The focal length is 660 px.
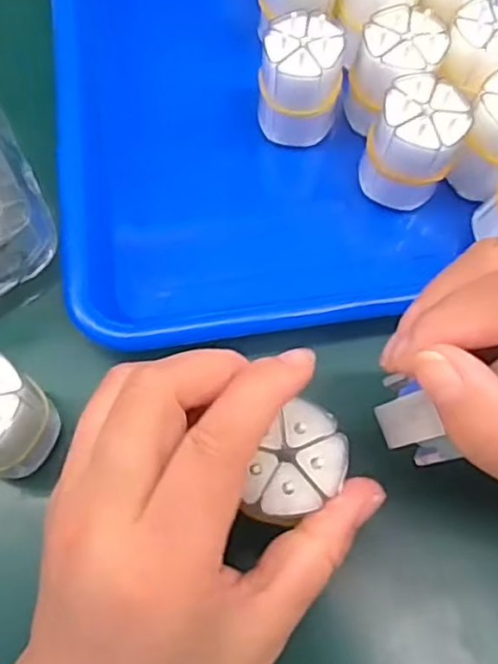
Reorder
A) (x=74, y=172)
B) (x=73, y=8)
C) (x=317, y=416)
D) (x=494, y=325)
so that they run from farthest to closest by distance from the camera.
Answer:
(x=73, y=8) → (x=74, y=172) → (x=317, y=416) → (x=494, y=325)

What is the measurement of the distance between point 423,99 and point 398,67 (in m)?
0.02

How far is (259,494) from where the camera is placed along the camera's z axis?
21.7cm

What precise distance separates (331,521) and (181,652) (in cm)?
5.8

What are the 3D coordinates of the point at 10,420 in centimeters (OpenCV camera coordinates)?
(-8.5, 3.0, 23.6)

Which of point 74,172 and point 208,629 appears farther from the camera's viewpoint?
point 74,172

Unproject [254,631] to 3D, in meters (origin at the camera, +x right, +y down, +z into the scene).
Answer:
(0.001, 0.086, 0.204)

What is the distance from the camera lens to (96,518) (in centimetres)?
19.1

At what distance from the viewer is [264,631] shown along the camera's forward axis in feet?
0.68

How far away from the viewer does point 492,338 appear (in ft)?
0.60

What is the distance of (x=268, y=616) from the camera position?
0.21m

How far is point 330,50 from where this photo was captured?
11.15 inches

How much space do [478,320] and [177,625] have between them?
116 millimetres

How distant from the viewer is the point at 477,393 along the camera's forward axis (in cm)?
17.9

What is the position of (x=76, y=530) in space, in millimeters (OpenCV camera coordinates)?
(-49, 55, 192)

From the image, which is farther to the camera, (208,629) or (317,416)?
(317,416)

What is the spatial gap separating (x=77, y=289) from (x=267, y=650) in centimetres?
15.6

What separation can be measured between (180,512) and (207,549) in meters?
0.01

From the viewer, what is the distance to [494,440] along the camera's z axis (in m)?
0.18

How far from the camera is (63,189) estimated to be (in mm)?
297

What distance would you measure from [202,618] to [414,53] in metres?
0.24

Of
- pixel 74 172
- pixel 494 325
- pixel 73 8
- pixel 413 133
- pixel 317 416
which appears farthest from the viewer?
pixel 73 8
